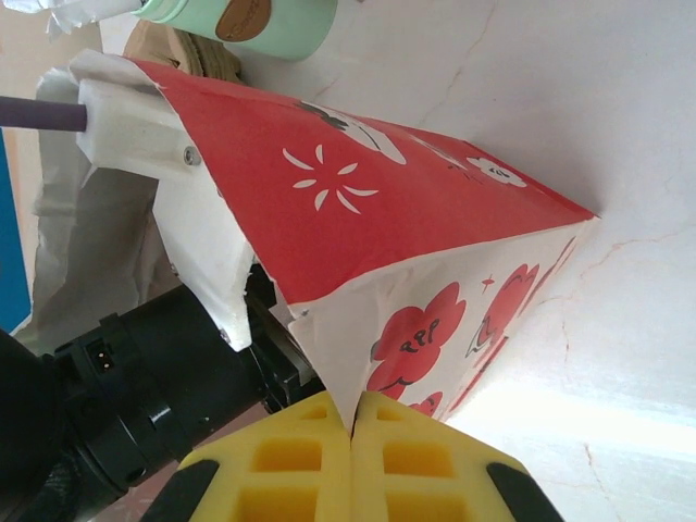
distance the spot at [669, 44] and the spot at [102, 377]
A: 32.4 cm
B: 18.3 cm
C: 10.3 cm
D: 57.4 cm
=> A
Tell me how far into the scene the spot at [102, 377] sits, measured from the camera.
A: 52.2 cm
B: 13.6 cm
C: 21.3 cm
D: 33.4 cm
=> B
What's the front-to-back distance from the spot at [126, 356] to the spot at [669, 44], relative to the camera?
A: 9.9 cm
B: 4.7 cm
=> A
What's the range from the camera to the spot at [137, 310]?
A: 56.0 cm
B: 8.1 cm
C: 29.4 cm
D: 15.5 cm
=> D
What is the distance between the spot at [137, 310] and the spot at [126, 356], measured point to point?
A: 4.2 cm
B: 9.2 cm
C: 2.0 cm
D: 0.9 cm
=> C
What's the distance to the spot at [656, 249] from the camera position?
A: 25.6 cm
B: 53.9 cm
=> A
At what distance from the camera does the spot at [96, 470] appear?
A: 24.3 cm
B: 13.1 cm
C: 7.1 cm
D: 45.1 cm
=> B
